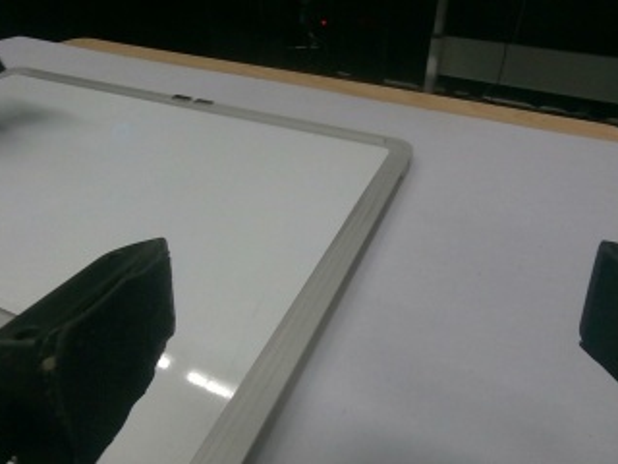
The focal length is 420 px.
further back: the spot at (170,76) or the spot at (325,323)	the spot at (170,76)
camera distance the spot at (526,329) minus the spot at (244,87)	-0.255 metres
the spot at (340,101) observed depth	0.425 metres
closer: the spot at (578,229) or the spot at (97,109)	the spot at (578,229)
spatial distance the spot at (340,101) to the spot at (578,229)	0.254 metres
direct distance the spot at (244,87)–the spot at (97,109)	0.144 metres
